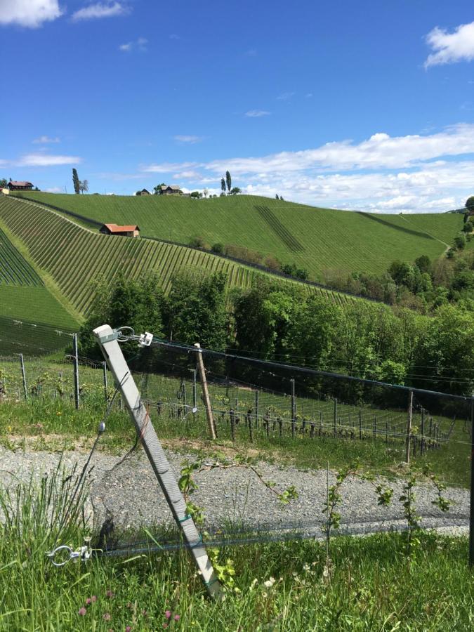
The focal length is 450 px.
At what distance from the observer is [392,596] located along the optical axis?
8.64ft

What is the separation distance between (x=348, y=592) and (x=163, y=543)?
3.98 feet

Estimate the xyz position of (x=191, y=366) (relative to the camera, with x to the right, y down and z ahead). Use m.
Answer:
(-0.40, 0.44, 3.89)

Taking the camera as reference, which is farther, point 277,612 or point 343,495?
point 343,495

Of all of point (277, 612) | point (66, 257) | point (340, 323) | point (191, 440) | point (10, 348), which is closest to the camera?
point (277, 612)

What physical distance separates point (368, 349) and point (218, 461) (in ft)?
156

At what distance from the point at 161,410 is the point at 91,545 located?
3.66 ft

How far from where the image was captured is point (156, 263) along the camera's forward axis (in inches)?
2810

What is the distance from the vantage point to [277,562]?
3.21 m

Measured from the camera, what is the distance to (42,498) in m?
2.84

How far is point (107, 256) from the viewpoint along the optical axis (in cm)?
7331

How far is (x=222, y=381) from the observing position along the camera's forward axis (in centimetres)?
409

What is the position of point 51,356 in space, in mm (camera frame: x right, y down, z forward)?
(-17263, 3760, 41625)

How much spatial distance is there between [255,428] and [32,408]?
6.48 metres

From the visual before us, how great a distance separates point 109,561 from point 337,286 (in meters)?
79.0

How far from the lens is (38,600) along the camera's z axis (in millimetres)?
2188

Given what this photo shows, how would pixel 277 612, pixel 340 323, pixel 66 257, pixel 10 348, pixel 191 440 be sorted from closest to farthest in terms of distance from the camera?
pixel 277 612
pixel 191 440
pixel 10 348
pixel 340 323
pixel 66 257

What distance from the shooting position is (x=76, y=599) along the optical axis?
2279 mm

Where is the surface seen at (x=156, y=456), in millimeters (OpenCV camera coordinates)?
(-468, 812, 2592)

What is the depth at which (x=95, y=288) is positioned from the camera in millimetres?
61500

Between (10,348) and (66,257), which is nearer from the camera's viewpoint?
(10,348)

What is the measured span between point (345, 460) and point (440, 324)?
168 feet

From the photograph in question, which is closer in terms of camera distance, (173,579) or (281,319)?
(173,579)
